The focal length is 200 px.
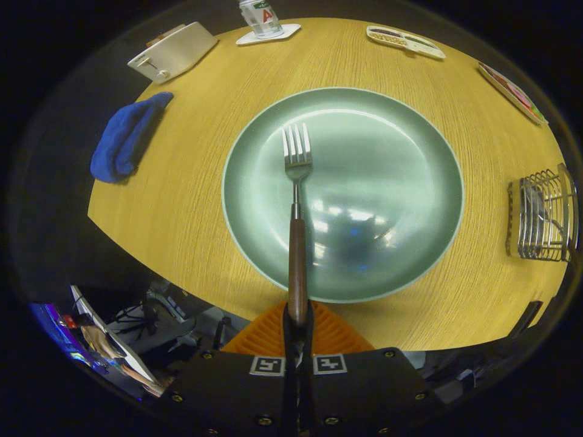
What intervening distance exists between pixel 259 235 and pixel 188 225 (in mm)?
98

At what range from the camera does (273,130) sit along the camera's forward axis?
175 mm

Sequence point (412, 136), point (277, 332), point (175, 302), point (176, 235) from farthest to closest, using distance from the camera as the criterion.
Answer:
1. point (175, 302)
2. point (176, 235)
3. point (412, 136)
4. point (277, 332)

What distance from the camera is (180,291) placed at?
64.0 cm

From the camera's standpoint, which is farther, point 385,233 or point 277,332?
point 385,233

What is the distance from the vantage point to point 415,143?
147 millimetres

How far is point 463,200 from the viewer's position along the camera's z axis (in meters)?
0.112

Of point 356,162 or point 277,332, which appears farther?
point 356,162

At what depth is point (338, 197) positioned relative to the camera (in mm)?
167

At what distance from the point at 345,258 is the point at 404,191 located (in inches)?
3.34

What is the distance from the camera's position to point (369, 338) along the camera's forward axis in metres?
0.149

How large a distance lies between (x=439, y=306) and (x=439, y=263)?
5.2cm

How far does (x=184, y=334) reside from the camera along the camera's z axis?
83.9 cm

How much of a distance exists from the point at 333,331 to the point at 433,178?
160 millimetres

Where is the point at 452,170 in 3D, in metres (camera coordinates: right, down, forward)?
(0.133, -0.047, 0.121)

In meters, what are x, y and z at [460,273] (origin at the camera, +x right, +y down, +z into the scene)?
(0.163, 0.058, 0.132)

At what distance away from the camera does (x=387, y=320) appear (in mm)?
147

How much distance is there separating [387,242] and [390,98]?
0.149 m

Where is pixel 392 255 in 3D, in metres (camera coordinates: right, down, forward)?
(0.084, 0.034, 0.148)

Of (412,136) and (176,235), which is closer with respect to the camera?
(412,136)

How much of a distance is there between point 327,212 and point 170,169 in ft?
0.707

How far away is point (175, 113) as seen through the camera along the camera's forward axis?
24.4 cm

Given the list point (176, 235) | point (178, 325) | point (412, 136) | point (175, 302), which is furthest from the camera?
point (178, 325)
